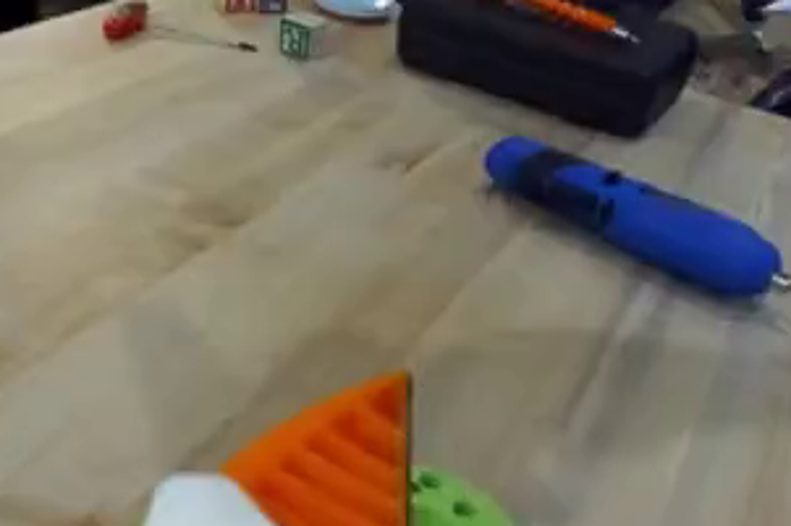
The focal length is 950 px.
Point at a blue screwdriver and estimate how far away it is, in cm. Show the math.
Pixel: (687, 239)
Edges: (632, 256), (659, 191)
Size in pixels = sqrt((659 - 632)**2 + (256 - 191)**2) = 70 px
Actual size ~ 4.4 cm
Depth = focal length * actual size / size in pixels = 950 * 4.4 / 70 = 59.7 cm
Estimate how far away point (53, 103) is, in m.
0.680
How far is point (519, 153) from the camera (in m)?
0.657
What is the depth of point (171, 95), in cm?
72.1
